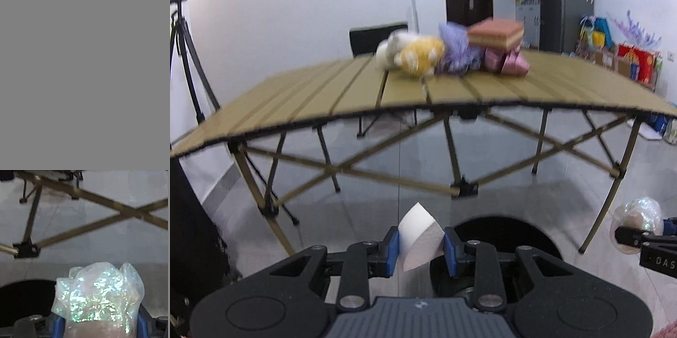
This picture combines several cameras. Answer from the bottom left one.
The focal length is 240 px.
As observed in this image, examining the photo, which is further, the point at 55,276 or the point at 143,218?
the point at 55,276

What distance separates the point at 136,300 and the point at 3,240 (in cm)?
100.1

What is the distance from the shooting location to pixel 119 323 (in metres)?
0.113

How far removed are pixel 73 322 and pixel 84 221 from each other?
1014 mm

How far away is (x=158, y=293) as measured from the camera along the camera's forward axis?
0.725 metres

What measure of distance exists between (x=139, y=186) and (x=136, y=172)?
0.962 ft

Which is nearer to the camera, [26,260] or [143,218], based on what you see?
[143,218]

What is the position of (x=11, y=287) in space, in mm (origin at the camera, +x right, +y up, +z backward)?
(-128, -59, -410)

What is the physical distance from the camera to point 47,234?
1051mm

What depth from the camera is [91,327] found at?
11.3cm

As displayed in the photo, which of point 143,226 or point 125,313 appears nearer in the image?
point 125,313

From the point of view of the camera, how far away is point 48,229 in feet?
3.560

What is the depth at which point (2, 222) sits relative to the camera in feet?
3.867

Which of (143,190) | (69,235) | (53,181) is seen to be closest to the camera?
(53,181)

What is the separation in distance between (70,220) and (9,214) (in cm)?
36.3

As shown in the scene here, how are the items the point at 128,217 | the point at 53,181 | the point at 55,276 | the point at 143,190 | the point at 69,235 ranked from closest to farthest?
the point at 53,181, the point at 128,217, the point at 69,235, the point at 55,276, the point at 143,190

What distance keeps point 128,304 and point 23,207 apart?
49.79 inches

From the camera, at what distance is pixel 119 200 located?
4.180 feet

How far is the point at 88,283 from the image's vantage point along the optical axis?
12.7 centimetres

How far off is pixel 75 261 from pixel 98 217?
13.12 inches

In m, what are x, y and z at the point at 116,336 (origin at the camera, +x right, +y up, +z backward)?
(0.016, -0.041, -0.113)

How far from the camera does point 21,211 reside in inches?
49.55

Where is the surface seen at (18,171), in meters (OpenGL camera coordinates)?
(-0.098, 0.119, -0.326)
